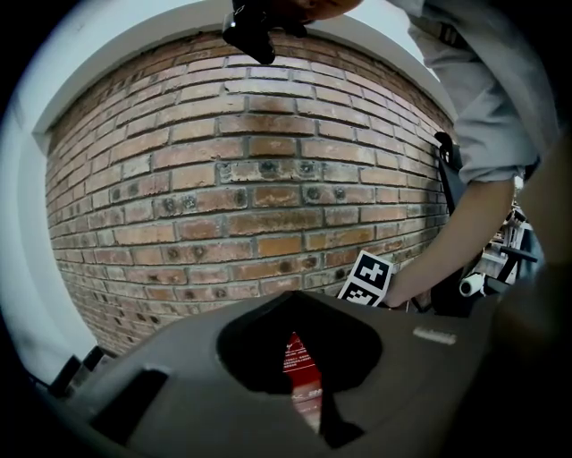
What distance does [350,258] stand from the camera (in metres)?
0.39

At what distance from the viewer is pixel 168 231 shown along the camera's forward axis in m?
0.27

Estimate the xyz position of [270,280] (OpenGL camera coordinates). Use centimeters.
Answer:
(-4.9, -14.2, -34.3)

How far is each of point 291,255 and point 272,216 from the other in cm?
11.2

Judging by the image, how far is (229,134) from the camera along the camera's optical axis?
0.26m

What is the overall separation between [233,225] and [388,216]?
47.2 centimetres

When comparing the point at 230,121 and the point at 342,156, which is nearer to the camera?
the point at 230,121

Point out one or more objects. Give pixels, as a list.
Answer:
- box (298, 366)

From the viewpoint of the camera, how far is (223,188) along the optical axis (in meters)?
0.28

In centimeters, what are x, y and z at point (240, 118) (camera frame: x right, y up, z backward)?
(-11.3, 25.7, -25.8)

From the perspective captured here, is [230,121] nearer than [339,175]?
Yes

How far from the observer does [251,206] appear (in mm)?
302

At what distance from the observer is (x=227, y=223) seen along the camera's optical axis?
0.970 feet

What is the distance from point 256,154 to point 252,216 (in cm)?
14.5

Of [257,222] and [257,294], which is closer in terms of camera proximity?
[257,222]

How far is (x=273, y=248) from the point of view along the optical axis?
329 millimetres

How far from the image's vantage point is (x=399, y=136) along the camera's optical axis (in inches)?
13.96

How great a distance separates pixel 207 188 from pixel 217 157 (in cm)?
7.3
